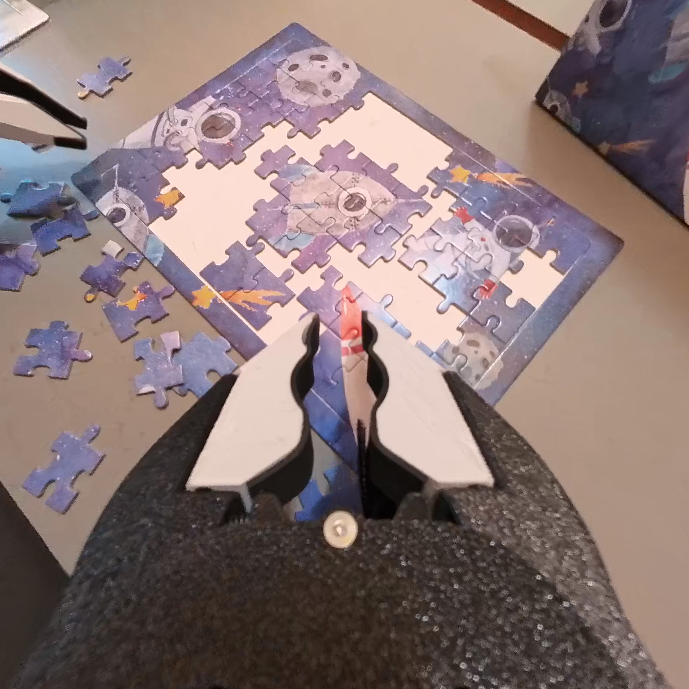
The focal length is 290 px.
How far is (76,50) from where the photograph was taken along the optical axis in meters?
0.232

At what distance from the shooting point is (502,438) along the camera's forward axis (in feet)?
0.238

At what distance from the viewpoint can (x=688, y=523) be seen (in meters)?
0.142

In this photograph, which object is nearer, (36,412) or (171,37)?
(36,412)

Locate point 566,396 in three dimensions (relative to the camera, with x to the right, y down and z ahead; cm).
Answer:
(12.2, 2.8, 15.9)

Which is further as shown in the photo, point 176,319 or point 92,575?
point 176,319

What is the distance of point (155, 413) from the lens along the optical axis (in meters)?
0.158

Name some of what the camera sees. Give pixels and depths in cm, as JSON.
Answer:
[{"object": "red-and-white rocket", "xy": [350, 324], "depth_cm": 17.0}, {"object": "puzzle box", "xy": [626, 112], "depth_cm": 18.0}]

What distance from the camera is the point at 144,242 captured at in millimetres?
185

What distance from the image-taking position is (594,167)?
0.652ft

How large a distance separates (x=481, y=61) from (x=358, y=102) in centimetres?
10.6

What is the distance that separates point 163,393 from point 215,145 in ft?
0.573

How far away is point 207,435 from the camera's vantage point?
0.241 feet

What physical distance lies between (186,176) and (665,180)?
1.024 feet

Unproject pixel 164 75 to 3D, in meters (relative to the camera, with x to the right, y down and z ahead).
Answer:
(-0.139, -0.208, 0.224)

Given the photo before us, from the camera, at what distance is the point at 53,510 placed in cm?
14.5

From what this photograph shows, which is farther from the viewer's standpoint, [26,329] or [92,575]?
[26,329]

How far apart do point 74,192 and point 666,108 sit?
37.2 cm
